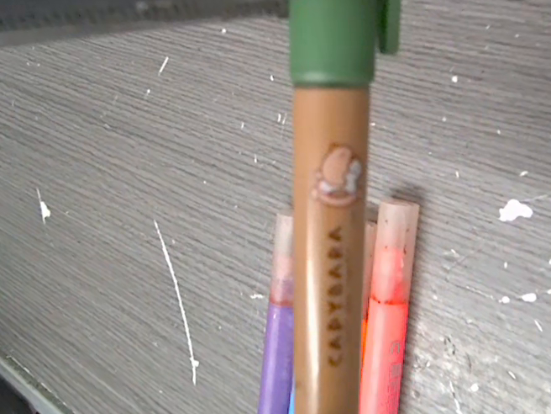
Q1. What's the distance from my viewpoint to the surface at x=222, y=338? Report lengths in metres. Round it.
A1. Approx. 0.29 metres

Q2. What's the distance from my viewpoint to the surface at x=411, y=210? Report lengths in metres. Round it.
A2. Approx. 0.21 metres

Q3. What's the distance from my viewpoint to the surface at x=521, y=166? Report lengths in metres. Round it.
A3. Approx. 0.19 metres

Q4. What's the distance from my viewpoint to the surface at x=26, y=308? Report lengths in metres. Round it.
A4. Approx. 0.39 metres

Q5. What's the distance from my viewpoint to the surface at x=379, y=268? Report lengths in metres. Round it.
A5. Approx. 0.21 metres

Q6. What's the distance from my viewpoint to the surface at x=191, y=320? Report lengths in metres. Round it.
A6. Approx. 0.30 metres

